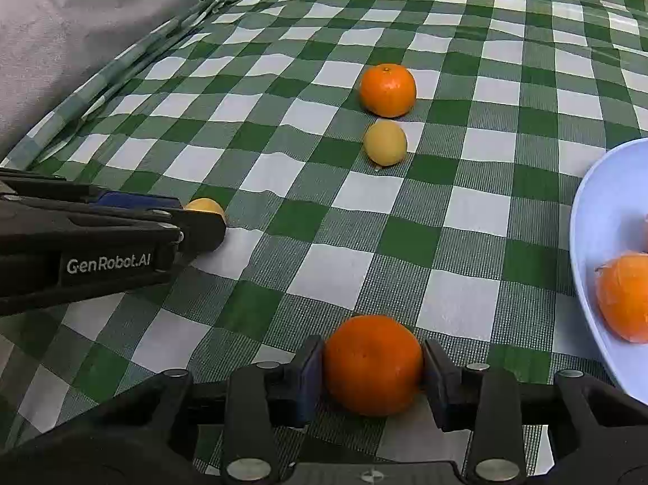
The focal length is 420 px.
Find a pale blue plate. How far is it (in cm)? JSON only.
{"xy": [603, 187], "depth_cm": 19.7}
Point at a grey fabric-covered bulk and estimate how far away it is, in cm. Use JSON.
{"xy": [68, 1], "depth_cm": 25.7}
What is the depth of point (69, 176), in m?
0.26
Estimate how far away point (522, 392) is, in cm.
9.0
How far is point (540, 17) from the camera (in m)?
0.35
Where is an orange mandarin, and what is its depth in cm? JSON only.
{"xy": [373, 362], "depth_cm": 12.7}
